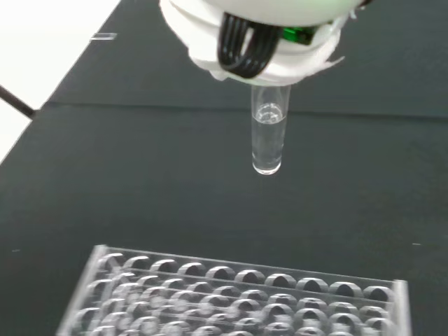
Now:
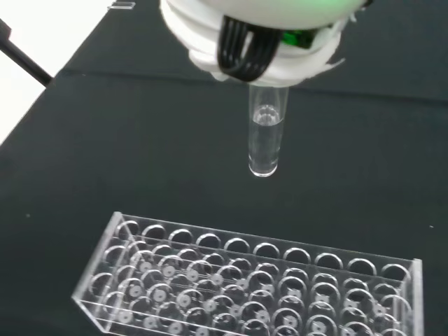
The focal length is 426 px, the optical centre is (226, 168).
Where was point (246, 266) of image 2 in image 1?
[232, 294]
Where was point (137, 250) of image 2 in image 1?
[122, 282]
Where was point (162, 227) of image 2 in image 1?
[147, 257]
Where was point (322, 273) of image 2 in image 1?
[308, 297]
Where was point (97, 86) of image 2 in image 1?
[82, 117]
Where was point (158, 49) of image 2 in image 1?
[142, 78]
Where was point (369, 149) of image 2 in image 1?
[351, 170]
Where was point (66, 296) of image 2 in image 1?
[50, 333]
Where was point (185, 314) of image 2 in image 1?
out of view
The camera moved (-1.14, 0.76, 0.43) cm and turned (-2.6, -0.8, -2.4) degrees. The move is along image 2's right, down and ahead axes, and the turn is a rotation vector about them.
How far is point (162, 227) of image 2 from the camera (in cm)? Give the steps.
Match in image 1: (147, 257)
Lens distortion: small
Without the rotation = (147, 257) rotated by (2.6, 0.8, 2.4) degrees = (151, 234)
Shift in x = 151 - 162 = -11 px
Pixels from centre = 151 - 226 = -75 px
Depth = (focal length × move right - pixels from centre × move ahead) / shift = (426 × (-1.14) - (-75) × 0.43) / (-11) = (-485.64 - (-32.25)) / (-11) = -453.39 / (-11) = 41.2 cm
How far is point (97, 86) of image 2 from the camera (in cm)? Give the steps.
Match in image 1: (82, 117)
Lens distortion: small
Without the rotation = (82, 117) rotated by (2.6, 0.8, 2.4) degrees = (90, 92)
Shift in x = 90 - 97 = -7 px, too small to triangulate
Depth ≈ 61.2 cm
